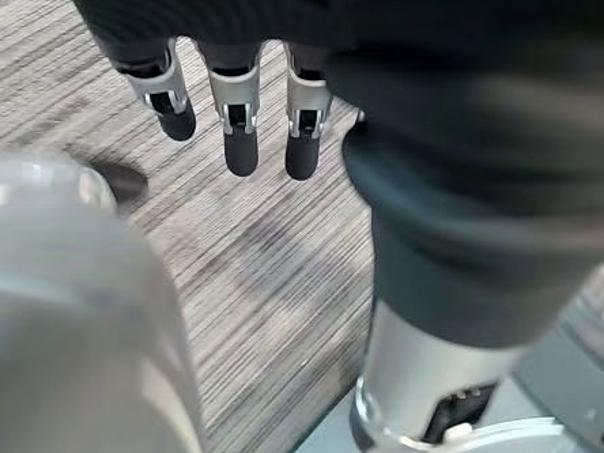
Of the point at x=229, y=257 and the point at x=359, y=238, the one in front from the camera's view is the point at x=229, y=257.
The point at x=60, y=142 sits 497 millimeters from the camera.
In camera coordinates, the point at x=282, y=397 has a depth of 643 millimeters.
